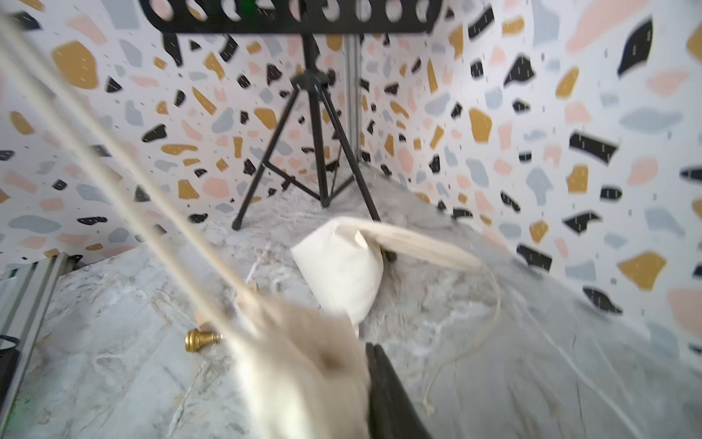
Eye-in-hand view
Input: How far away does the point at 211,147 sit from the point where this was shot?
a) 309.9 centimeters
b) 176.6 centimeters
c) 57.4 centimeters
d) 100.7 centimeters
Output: c) 57.4 centimeters
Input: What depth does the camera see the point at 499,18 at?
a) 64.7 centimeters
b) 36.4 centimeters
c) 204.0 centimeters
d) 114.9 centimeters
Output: b) 36.4 centimeters
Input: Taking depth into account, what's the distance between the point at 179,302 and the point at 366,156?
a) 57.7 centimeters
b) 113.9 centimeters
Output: a) 57.7 centimeters
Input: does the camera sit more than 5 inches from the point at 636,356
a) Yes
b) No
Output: a) Yes
